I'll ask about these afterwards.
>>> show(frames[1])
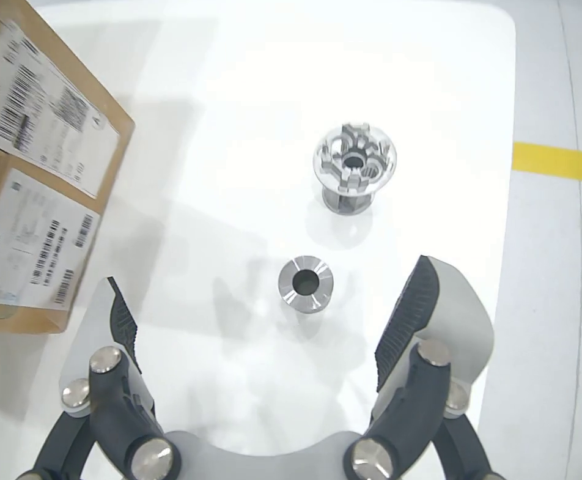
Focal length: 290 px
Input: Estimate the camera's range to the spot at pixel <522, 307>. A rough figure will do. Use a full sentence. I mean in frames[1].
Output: The camera sees the spot at pixel <522, 307> at a depth of 709 mm.
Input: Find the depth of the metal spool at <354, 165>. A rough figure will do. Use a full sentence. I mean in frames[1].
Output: Measured from the camera, the metal spool at <354, 165> is 216 mm away.
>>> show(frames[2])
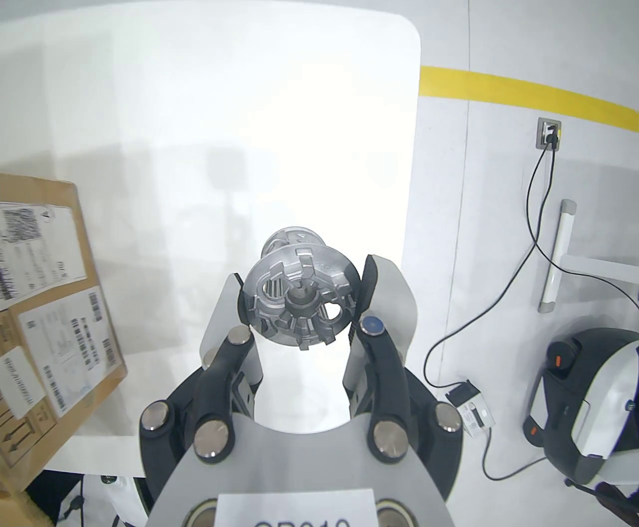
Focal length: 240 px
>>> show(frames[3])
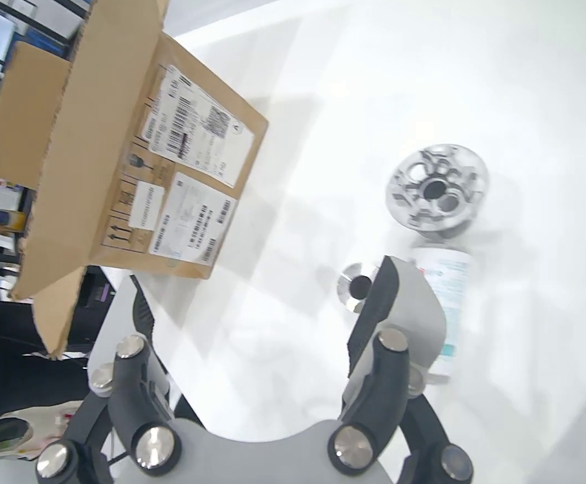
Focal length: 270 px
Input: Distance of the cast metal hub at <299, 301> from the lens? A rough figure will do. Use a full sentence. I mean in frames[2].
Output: Looking through the camera, the cast metal hub at <299, 301> is about 107 mm away.
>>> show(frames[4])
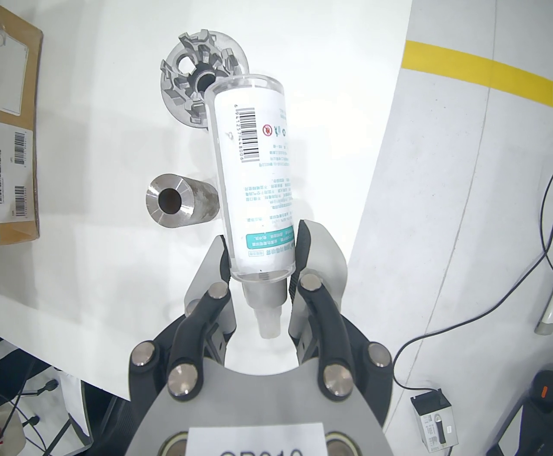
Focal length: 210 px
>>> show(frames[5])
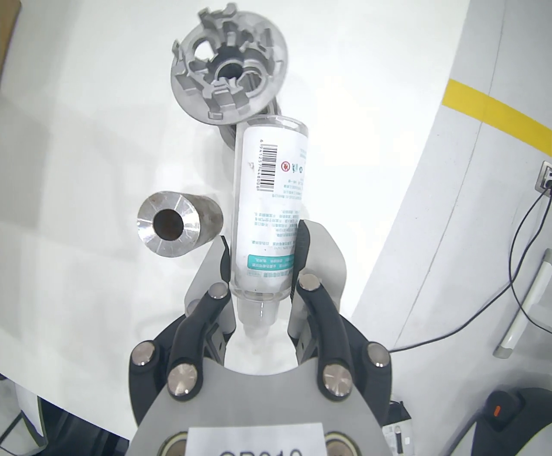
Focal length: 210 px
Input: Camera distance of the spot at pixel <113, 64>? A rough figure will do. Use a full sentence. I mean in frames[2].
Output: Measured from the camera, the spot at pixel <113, 64> is 215 mm away.
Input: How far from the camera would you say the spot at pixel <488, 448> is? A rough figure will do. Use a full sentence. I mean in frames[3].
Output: From where the picture was taken, the spot at pixel <488, 448> is about 174 mm away.
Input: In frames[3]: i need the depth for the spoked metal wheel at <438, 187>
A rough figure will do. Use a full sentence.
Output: The camera sees the spoked metal wheel at <438, 187> at a depth of 175 mm.
